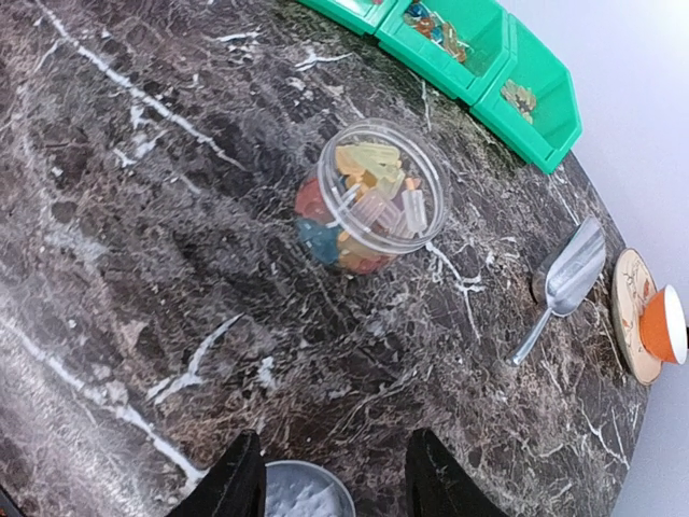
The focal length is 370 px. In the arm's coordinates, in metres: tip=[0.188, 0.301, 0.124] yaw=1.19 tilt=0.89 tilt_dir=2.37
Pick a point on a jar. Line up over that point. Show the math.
Jar: pixel (371, 204)
Where the gripper would land: (248, 416)
Offset right in the image ≈ 0.053 m
Offset up in the image ≈ 0.119 m
Image right, in the arm's axes = (cos(yaw), sin(yaw)) = (cos(1.19), sin(1.19)) = (0.372, 0.928)
Image up, in the arm's axes = (-sin(yaw), cos(yaw)) = (-0.928, 0.372)
Move = offset right * image right + offset up * image up = 0.053 * (0.372, 0.928) + 0.119 * (-0.928, 0.372) = (-0.091, 0.093) m
New position = tip + move = (0.188, 0.301) + (-0.091, 0.093) = (0.097, 0.394) m
Length of the move = sqrt((-0.091)^2 + 0.093^2) = 0.130 m
Lined up before the move (within 0.02 m)? 0.130 >= 0.02, so no
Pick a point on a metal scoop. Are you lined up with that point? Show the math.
Metal scoop: pixel (565, 277)
Where the gripper would land: (248, 416)
Offset right in the image ≈ 0.264 m
Offset up in the image ≈ 0.101 m
Image right, in the arm's axes = (cos(yaw), sin(yaw)) = (cos(1.19), sin(1.19)) = (0.372, 0.928)
Image up, in the arm's axes = (-sin(yaw), cos(yaw)) = (-0.928, 0.372)
Move = offset right * image right + offset up * image up = 0.264 * (0.372, 0.928) + 0.101 * (-0.928, 0.372) = (0.004, 0.283) m
New position = tip + move = (0.188, 0.301) + (0.004, 0.283) = (0.192, 0.584) m
Length of the move = sqrt(0.004^2 + 0.283^2) = 0.283 m
Lined up (within 0.02 m)? 0.283 >= 0.02, so no
